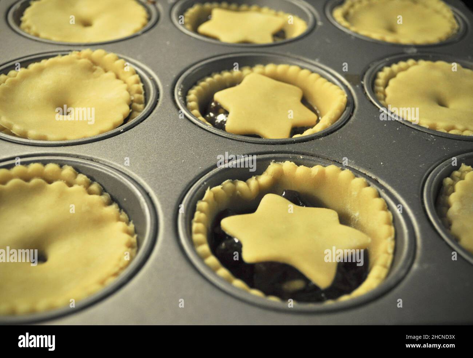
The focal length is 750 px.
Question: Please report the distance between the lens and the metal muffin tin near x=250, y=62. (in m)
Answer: 0.307 m

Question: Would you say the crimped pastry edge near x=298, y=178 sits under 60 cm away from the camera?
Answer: Yes

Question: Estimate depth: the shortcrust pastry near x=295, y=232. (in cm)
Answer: 23.4 cm

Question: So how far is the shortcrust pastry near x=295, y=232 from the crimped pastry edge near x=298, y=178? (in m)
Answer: 0.023 m

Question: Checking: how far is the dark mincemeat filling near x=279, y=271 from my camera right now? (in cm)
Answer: 22.4 cm

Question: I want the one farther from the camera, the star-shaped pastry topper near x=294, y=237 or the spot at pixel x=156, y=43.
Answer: The spot at pixel x=156, y=43

